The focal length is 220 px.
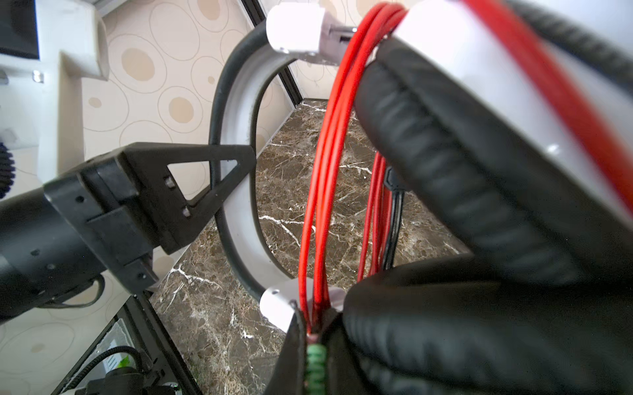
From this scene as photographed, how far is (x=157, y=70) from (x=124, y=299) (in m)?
0.54

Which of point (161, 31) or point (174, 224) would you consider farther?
point (161, 31)

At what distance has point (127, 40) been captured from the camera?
0.45 m

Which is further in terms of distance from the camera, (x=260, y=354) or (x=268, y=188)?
(x=268, y=188)

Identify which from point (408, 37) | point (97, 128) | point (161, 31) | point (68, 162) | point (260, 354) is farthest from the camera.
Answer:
point (161, 31)

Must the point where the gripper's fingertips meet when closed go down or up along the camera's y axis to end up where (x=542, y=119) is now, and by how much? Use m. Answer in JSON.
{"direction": "up", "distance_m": 0.064}

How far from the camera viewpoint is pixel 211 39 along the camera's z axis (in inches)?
22.49

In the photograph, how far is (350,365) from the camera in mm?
63

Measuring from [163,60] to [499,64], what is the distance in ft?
2.16

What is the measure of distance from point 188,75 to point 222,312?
52.9 cm

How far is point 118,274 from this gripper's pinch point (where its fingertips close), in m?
0.10

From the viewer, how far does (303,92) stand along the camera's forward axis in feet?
2.58

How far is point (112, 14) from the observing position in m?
0.43

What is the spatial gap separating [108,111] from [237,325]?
48.7cm

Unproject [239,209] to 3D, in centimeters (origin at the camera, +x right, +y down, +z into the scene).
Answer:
(-6.5, 1.2, 18.8)

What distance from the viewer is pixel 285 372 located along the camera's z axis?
0.06 m

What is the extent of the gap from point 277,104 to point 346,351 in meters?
0.80

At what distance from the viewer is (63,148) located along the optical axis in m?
0.11

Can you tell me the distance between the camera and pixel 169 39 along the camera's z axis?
0.51 meters

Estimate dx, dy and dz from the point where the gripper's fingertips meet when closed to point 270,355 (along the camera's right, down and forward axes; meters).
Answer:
(-0.077, 0.205, 0.280)

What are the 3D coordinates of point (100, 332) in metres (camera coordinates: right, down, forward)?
(-0.535, 0.321, 0.549)

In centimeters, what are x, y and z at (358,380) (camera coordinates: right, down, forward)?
(1.1, 4.6, 5.8)

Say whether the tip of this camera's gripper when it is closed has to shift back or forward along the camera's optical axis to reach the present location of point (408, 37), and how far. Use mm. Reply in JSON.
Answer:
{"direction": "back", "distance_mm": 35}

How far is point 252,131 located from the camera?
17.6 centimetres

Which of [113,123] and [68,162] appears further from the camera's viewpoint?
[113,123]

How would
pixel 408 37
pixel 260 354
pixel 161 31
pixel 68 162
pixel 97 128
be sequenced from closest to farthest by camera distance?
pixel 408 37 → pixel 68 162 → pixel 260 354 → pixel 97 128 → pixel 161 31

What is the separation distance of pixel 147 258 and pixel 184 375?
0.43 m
